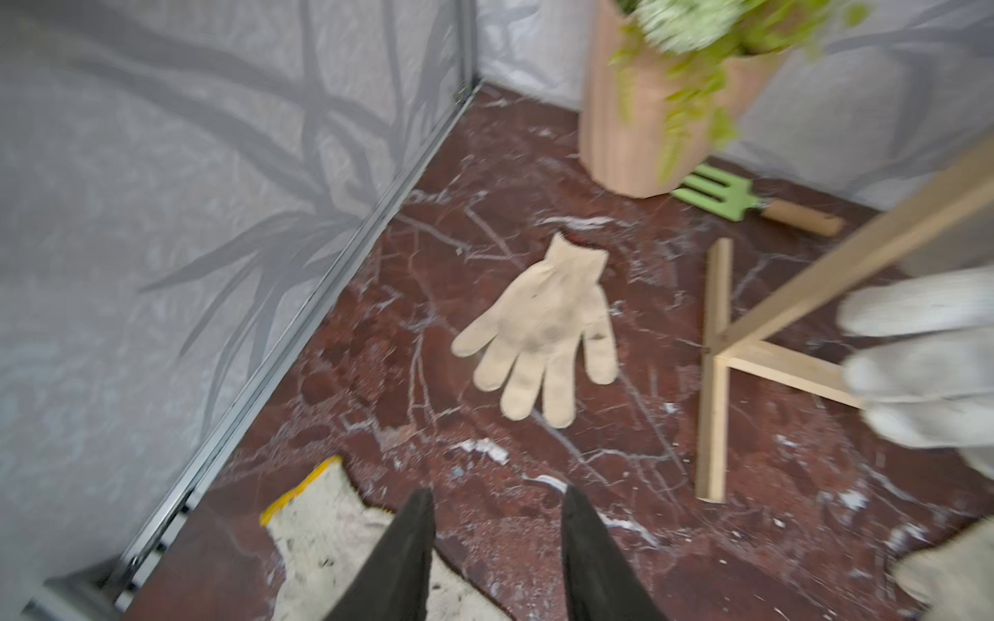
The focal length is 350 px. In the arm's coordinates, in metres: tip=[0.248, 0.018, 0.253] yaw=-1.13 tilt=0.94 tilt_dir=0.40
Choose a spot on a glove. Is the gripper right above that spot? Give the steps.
Glove: at (550, 309)
Going straight down, the gripper lands at: (480, 501)
Error right in the image ≈ 0.072 m
Error up in the image ≈ 0.175 m
Image right, in the arm's axes = (cos(yaw), sin(yaw)) = (cos(-1.13), sin(-1.13)) = (0.427, -0.904)
Image up, in the arm's axes = (-sin(yaw), cos(yaw)) = (0.904, 0.427)
Move = error right × image right + error up × image up = 0.072 × (0.427, -0.904) + 0.175 × (0.904, 0.427) = (0.189, 0.010) m
Target = tip + move = (0.248, 0.018) + (0.189, 0.010) = (0.437, 0.028) m
Distance to move = √(0.189² + 0.010²) = 0.189 m
Lined up (within 0.02 m)? 0.189 ≥ 0.02, so no
